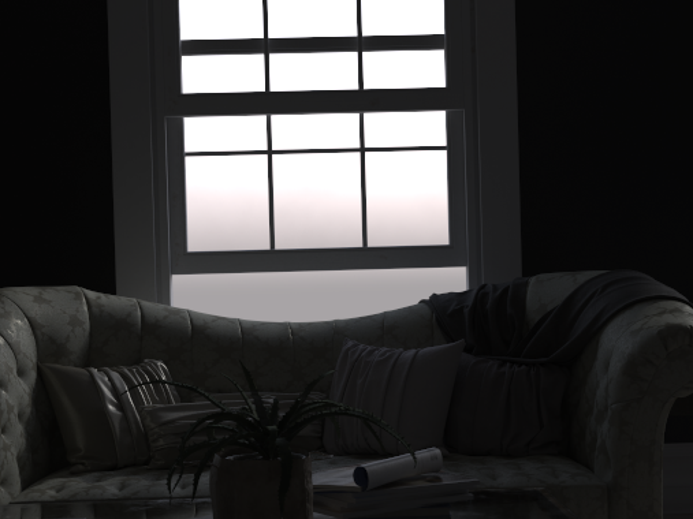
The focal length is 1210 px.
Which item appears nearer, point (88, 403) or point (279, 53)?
point (88, 403)

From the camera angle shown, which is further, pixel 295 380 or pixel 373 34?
pixel 373 34

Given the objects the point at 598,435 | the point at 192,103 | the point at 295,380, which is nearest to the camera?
the point at 598,435

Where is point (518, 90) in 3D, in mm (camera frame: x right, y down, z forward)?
(803, -785, 5683)

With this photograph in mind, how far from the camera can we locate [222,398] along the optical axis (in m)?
4.79

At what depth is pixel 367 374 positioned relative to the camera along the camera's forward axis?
4.65 metres

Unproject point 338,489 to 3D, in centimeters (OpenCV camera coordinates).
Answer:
(-2, 50, 259)

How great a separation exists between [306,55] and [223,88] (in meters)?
0.41

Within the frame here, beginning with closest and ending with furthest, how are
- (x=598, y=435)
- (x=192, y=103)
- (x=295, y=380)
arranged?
(x=598, y=435), (x=295, y=380), (x=192, y=103)

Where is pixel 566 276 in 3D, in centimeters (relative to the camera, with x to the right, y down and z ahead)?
(88, 7, 484)

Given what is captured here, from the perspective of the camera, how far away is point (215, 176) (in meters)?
5.61

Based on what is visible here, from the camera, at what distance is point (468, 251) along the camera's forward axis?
18.2 feet

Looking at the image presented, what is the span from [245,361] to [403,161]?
4.27ft

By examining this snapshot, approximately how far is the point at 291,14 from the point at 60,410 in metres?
2.16

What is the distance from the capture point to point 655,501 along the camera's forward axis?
3.97 m

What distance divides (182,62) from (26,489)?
2.21 m

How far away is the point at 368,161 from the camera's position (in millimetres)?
5629

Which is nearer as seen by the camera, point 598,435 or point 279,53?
point 598,435

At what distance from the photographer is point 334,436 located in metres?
4.66

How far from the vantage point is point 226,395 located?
189 inches

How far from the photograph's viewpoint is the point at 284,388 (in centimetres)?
490

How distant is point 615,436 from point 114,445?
1.80 m

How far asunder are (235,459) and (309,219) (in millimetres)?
3217
